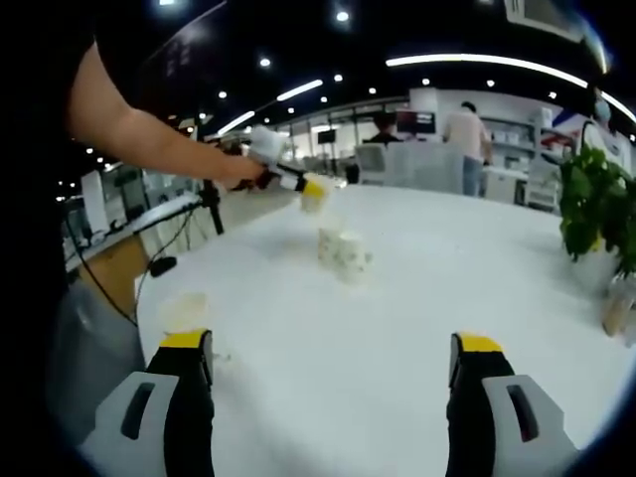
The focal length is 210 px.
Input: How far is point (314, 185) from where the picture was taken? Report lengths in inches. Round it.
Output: 16 in
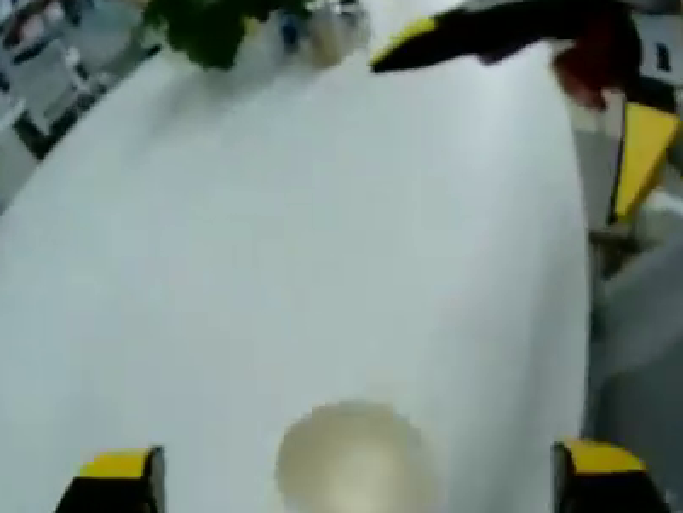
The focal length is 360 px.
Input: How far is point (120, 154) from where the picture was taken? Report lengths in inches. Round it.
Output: 23 in
